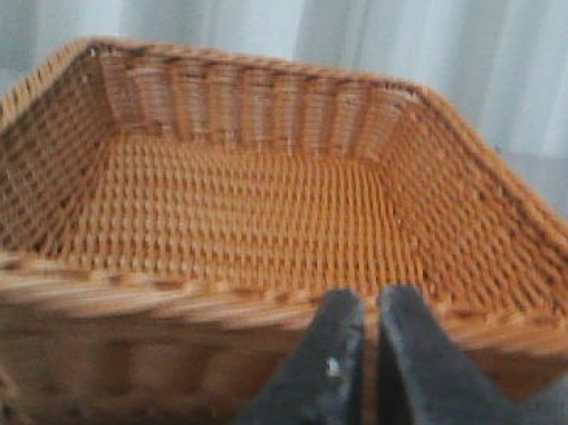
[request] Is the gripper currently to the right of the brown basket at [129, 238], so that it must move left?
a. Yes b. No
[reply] a.
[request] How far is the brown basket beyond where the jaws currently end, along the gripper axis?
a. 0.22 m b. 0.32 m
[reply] a.
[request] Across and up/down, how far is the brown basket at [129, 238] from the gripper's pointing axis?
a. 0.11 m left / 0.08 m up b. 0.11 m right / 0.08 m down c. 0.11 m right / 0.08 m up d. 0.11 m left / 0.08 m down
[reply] d.
